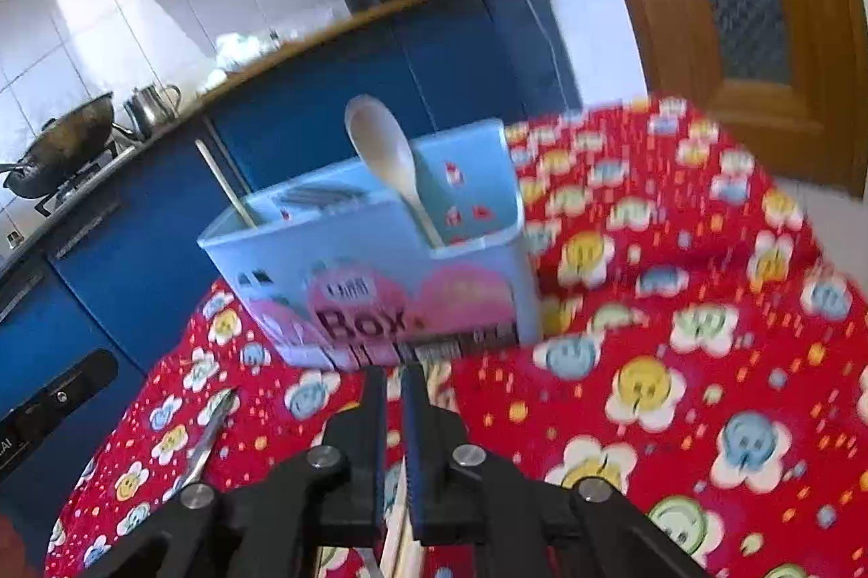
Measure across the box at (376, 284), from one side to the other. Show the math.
Real size ~ 12.8 cm
Edges: (344, 162), (397, 363)
Size in pixels = sqrt((397 - 344)**2 + (363 - 162)**2) = 208 px
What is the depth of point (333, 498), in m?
0.071
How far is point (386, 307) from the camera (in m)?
0.221
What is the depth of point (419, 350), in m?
0.238
